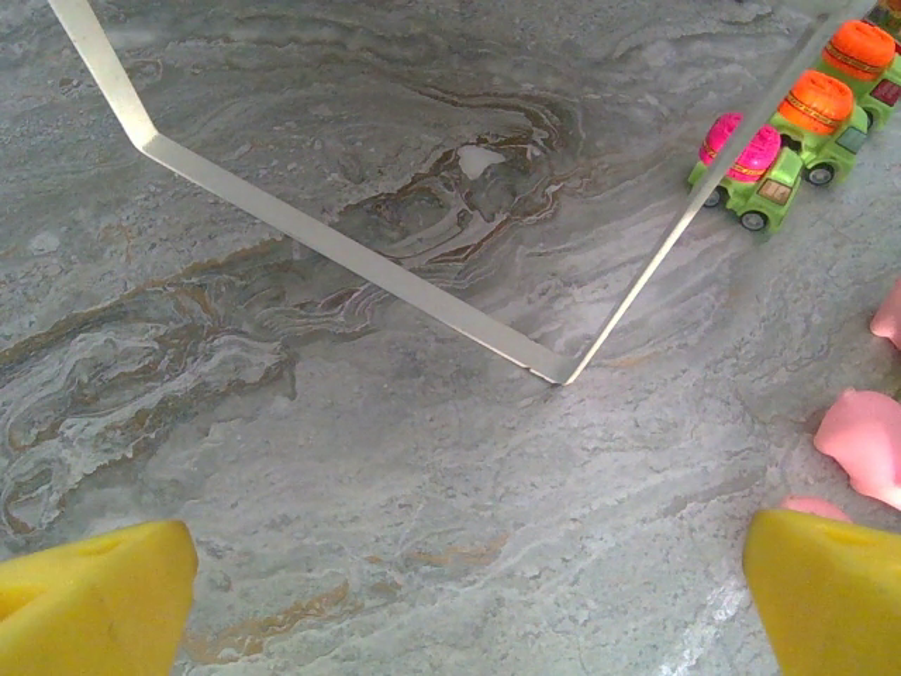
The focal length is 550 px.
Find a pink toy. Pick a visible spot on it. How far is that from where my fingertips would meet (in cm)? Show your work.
Where the fingertips would meet: pixel (465, 546), depth ≈ 9.3 cm
Pink toy: pixel (859, 433), depth ≈ 19.6 cm
Forward = object depth - fingertip depth = 19.6 - 9.3 = 10.3 cm
Right of the fingertips ≈ 14.3 cm
Down from the fingertips ≈ -0.1 cm
Distance = √(forward² + right² + down²) = √(10.3² + 14.3² + (-0.1)²) = 17.6 cm
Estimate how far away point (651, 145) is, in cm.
27.0
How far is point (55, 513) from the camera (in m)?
0.174
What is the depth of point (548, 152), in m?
0.260
